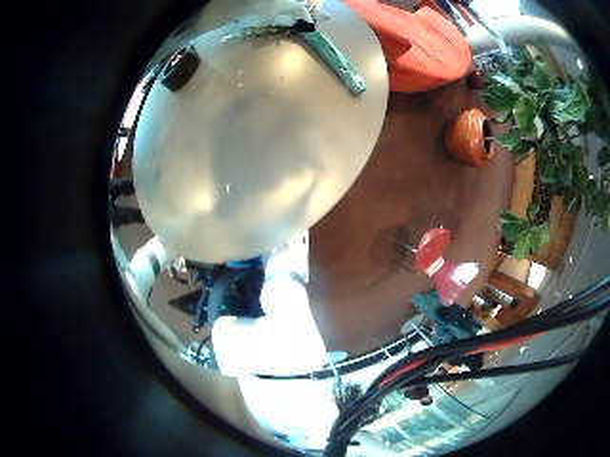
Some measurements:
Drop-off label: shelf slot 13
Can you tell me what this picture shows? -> It is a fisheye view of a room with a pale round table, a brown floor, an orange seat, green plants and some dark cables in the foreground.
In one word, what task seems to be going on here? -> Unclear
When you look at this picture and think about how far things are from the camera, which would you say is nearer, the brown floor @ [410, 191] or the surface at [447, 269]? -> The surface at [447, 269]
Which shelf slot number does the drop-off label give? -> The label gives shelf slot 13.
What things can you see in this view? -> A pale round table with a small dark container and a green item on it, an orange seat, an orange pot, leafy plants, a red and pink object, and black and red cables.
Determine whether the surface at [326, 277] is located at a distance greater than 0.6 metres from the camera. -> Yes
